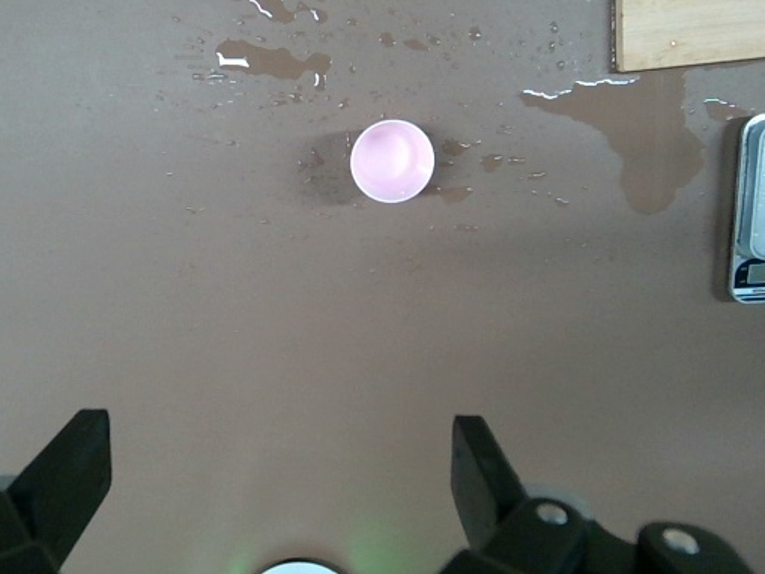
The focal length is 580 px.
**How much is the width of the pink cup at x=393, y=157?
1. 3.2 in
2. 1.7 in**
1

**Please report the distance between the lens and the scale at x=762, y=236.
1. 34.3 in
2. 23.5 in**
2

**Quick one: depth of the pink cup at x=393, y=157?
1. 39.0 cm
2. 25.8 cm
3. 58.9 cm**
3

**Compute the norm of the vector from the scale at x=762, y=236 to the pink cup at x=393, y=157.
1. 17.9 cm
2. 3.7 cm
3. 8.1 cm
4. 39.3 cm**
4

